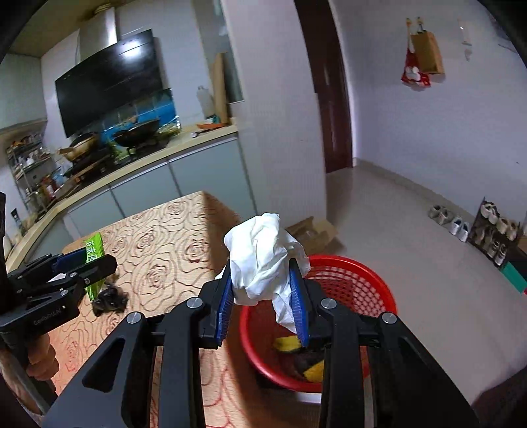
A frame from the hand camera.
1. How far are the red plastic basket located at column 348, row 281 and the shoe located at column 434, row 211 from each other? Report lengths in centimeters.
Approximately 143.2 centimeters
